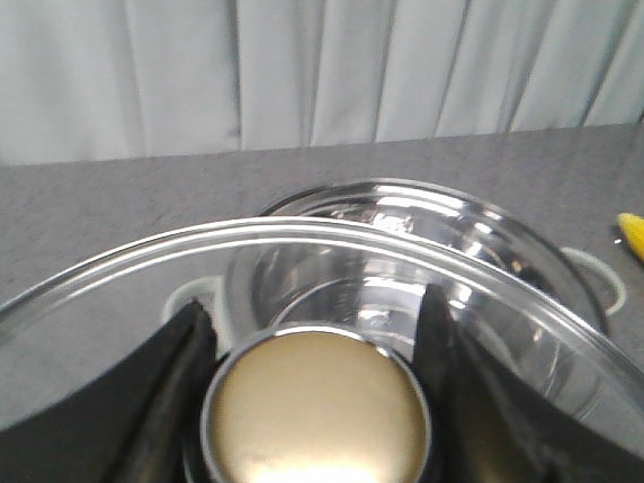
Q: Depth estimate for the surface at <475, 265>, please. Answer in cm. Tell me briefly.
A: The depth is 20 cm.
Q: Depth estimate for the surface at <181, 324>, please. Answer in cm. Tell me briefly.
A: The depth is 10 cm.
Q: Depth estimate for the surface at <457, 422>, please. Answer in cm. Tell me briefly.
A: The depth is 9 cm.
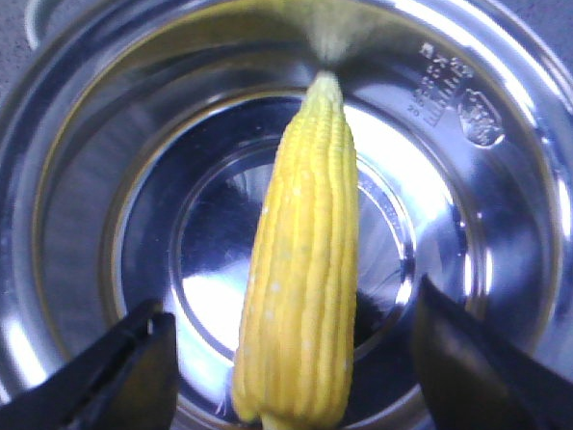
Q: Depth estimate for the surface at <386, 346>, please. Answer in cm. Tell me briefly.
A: The depth is 24 cm.
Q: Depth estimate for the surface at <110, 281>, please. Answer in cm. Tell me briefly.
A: The depth is 23 cm.
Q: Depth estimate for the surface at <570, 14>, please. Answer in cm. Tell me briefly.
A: The depth is 37 cm.
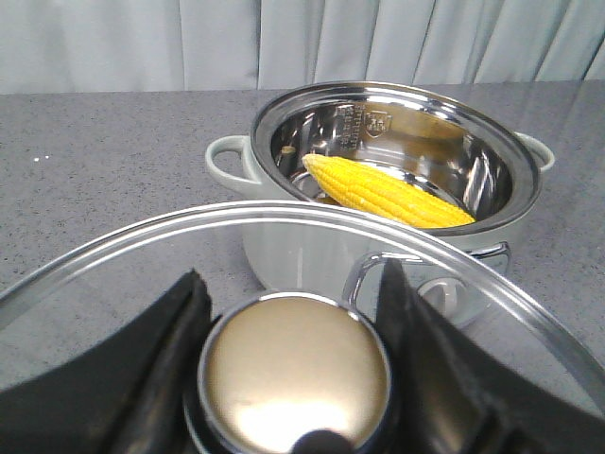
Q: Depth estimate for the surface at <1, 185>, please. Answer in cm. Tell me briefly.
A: The depth is 50 cm.
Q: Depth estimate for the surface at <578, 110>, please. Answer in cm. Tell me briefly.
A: The depth is 81 cm.
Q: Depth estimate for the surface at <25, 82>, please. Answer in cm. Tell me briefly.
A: The depth is 66 cm.
